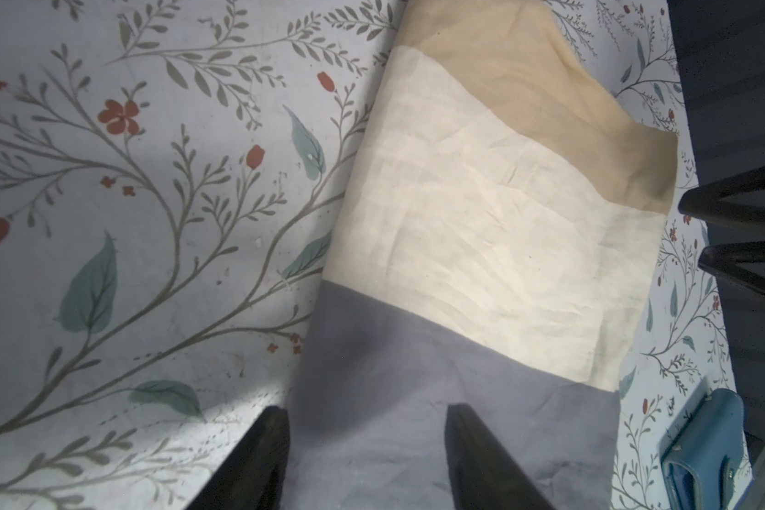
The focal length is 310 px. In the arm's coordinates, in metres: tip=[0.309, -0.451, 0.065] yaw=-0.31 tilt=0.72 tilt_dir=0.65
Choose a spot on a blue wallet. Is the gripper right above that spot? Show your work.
Blue wallet: at (704, 455)
Spot straight below the gripper: (315, 377)
Offset right in the image ≈ 0.314 m
Offset up in the image ≈ -0.093 m
Image right, in the arm's axes = (cos(yaw), sin(yaw)) = (cos(-0.31), sin(-0.31)) = (0.952, -0.305)
Image up, in the arm's axes = (-sin(yaw), cos(yaw)) = (0.305, 0.952)
Move = offset right * image right + offset up * image up = 0.314 * (0.952, -0.305) + (-0.093) * (0.305, 0.952) = (0.271, -0.184) m
Goal = tip + move = (0.309, -0.451) + (0.271, -0.184) = (0.580, -0.635) m
Length of the move = sqrt(0.271^2 + (-0.184)^2) = 0.328 m
Lined up (within 0.02 m)? 0.328 >= 0.02, so no
